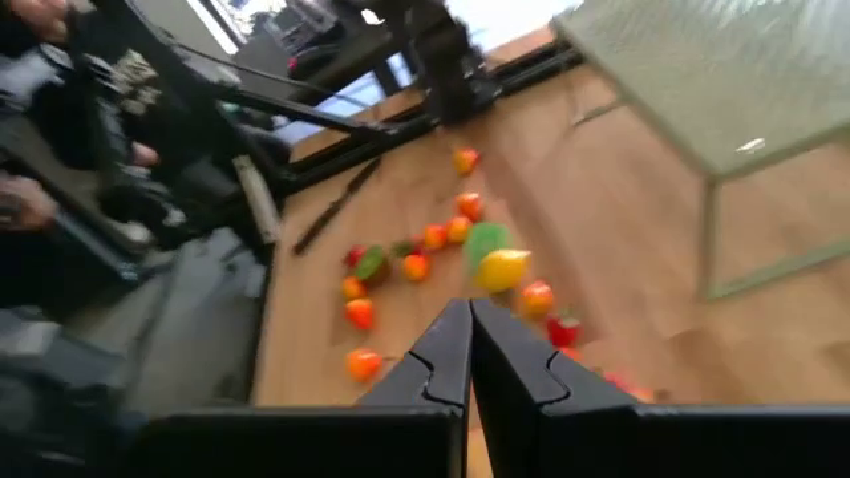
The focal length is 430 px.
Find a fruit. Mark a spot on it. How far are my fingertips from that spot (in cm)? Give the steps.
Where the fingertips would meet: at (475, 311), depth: about 10.9 cm
Fruit: at (364, 360), depth: about 45.8 cm
Forward = object depth - fingertip depth = 45.8 - 10.9 = 34.9 cm
Right of the fingertips: about -8.4 cm
Down from the fingertips: about 11.2 cm
Straight-line distance = sqrt(forward^2 + right^2 + down^2) = sqrt(34.9^2 + (-8.4)^2 + 11.2^2) = 37.6 cm
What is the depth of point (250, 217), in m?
0.798
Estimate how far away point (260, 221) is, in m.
0.719
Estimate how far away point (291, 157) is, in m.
0.843
